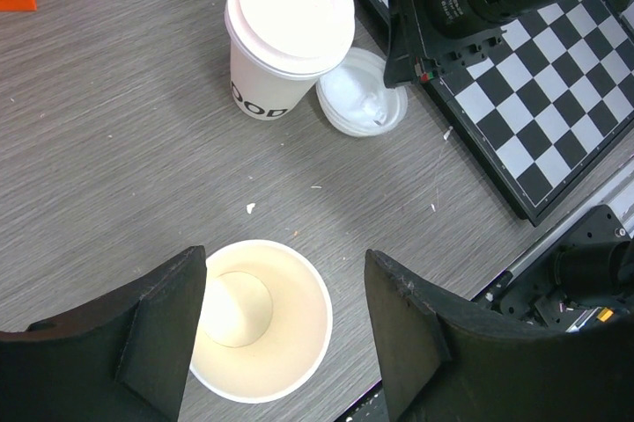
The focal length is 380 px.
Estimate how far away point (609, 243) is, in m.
0.36
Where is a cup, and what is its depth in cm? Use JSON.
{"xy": [291, 34], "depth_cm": 24.2}
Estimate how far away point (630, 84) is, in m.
0.46
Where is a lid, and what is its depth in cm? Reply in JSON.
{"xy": [364, 107], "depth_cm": 36.9}
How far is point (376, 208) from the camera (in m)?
0.37
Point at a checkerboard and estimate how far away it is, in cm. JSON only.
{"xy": [546, 103], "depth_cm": 42.1}
